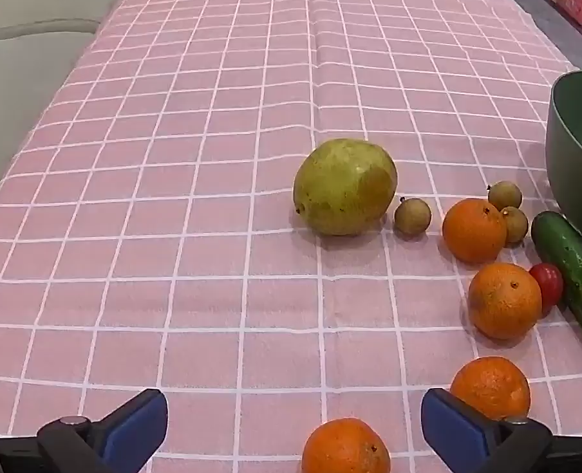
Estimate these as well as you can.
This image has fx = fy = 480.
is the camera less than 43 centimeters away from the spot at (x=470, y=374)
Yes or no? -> yes
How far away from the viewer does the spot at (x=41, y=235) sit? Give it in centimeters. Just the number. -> 34.2
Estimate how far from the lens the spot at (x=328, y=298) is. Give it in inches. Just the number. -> 11.8
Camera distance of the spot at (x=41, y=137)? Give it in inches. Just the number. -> 16.9
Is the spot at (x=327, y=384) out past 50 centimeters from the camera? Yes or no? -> no
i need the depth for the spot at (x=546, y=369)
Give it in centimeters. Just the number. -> 26.2
